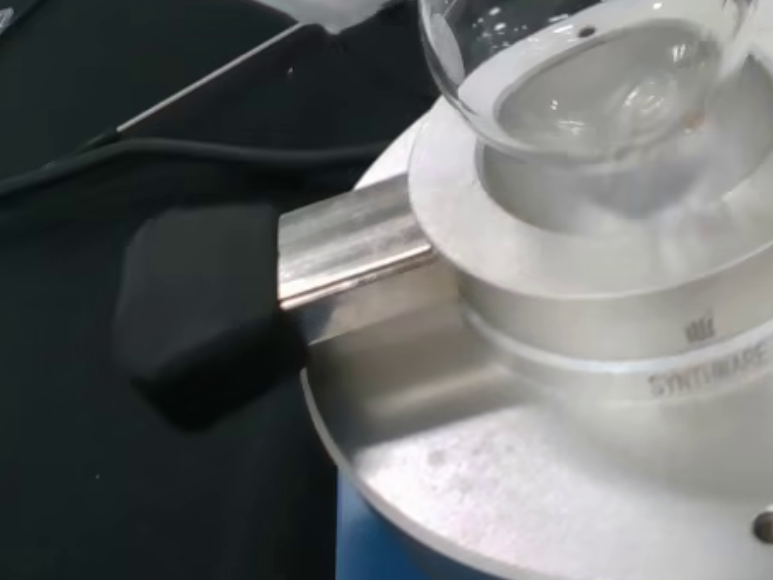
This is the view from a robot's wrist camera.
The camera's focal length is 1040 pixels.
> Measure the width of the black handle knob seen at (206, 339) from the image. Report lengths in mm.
roughly 29 mm
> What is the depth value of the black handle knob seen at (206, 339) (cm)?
Around 17.8 cm.
